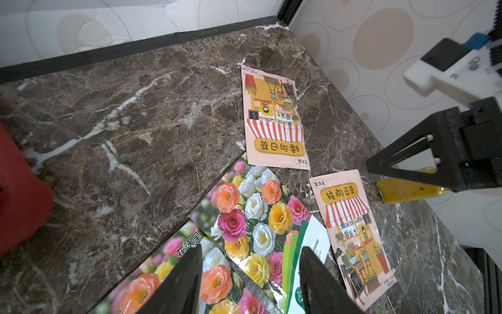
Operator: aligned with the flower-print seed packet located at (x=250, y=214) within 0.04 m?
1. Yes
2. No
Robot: 2
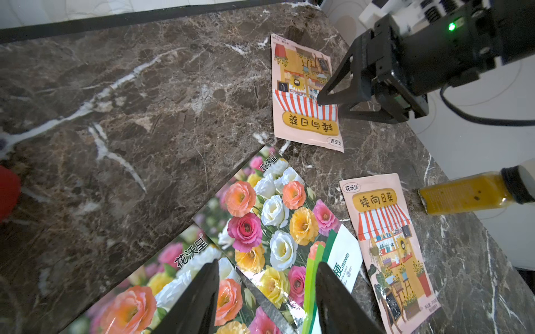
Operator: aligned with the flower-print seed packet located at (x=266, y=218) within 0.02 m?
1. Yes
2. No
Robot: 2
